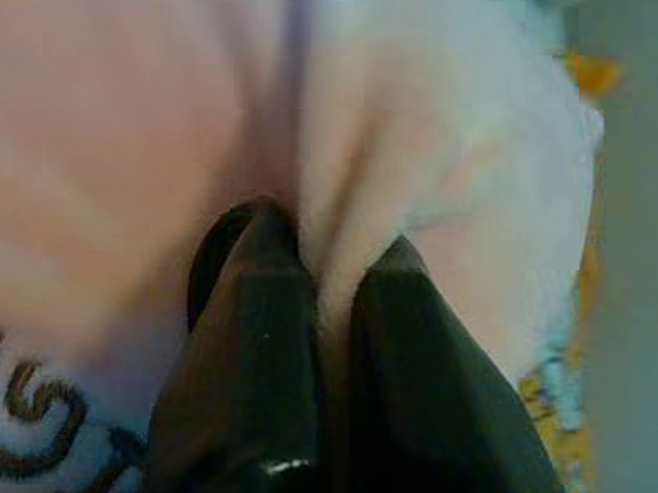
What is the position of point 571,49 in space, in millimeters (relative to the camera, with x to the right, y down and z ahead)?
(361, -297, 1051)

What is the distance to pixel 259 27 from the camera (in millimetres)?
107

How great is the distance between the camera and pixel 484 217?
0.110 metres

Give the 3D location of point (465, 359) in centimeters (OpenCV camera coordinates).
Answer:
(1.3, 1.1, 7.0)

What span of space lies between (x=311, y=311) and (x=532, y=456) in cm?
2.6

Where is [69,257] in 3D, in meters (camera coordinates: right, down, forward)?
(-0.037, 0.002, 0.093)

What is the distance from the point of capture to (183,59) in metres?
0.106

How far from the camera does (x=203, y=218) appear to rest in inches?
3.94

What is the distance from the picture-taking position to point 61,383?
0.303 feet

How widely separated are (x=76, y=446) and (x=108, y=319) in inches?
0.69

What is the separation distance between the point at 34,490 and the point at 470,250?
7.2 centimetres

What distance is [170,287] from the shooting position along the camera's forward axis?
0.098 meters

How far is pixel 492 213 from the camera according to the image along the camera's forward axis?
0.368ft

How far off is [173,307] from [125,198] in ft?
0.058

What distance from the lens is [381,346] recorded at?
0.068m

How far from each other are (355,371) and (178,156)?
0.158 feet

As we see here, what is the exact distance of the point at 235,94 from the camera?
0.341 ft
